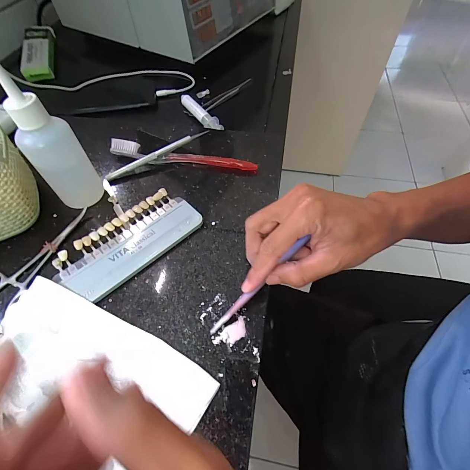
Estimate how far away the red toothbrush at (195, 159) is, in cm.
33.9
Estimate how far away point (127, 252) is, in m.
0.272
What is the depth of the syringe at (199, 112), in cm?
42.2
